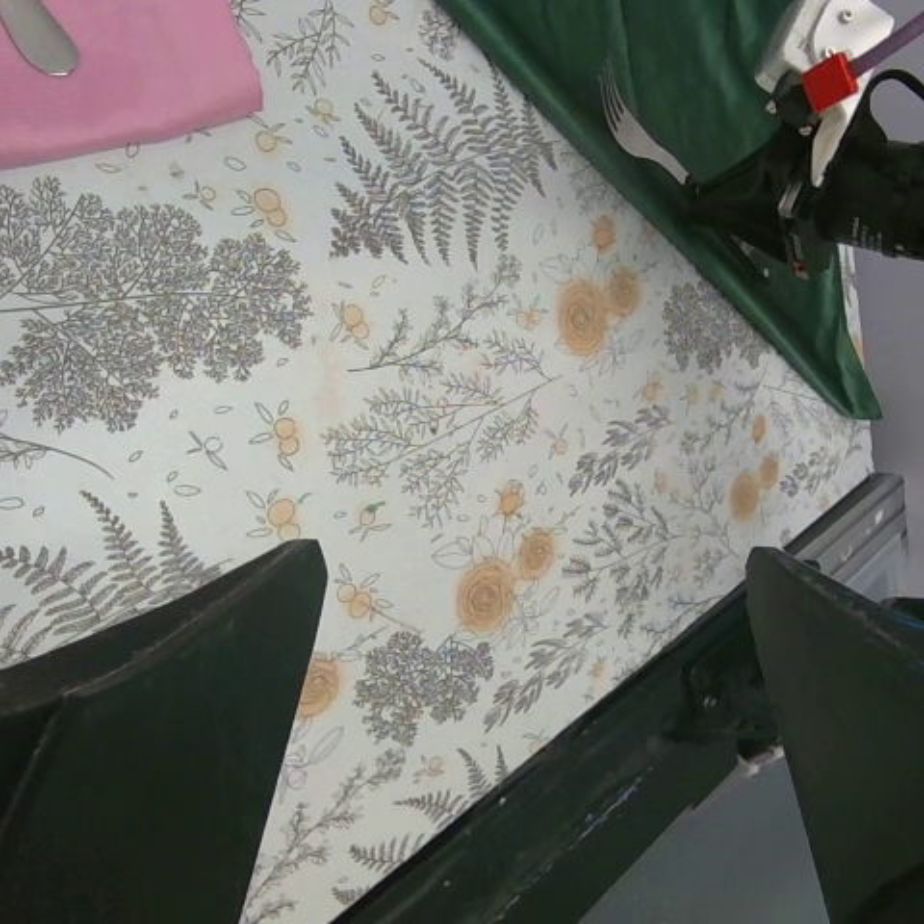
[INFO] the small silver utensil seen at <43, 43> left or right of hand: left
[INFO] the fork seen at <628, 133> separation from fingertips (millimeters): 387
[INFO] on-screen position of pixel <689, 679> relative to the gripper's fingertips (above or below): below
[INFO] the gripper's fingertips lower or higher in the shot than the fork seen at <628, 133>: lower
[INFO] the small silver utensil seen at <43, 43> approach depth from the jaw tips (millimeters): 192
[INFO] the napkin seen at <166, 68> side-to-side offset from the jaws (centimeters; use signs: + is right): -13.9
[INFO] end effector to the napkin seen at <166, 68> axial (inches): 8.3
